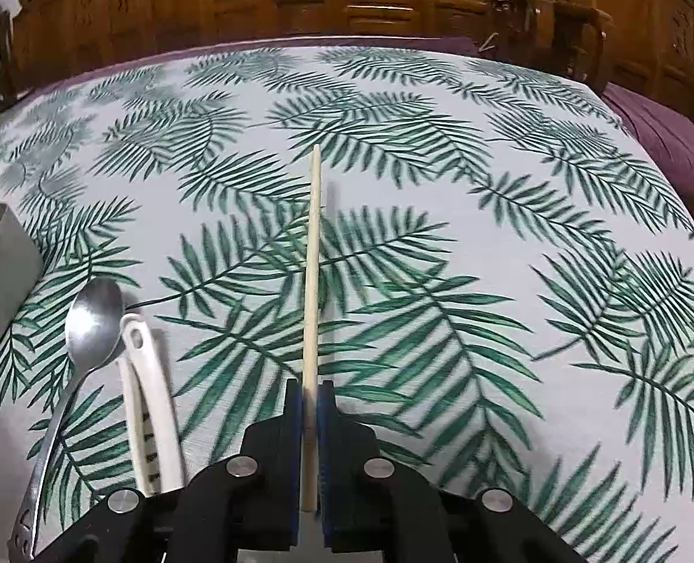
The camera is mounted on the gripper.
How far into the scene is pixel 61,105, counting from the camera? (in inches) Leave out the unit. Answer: 19.2
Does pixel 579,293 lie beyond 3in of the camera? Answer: Yes
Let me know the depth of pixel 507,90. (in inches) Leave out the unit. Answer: 15.3
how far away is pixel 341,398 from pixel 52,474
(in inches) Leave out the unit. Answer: 5.6
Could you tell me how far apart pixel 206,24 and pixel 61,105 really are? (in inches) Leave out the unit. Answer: 30.5
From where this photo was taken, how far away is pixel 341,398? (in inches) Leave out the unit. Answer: 6.0
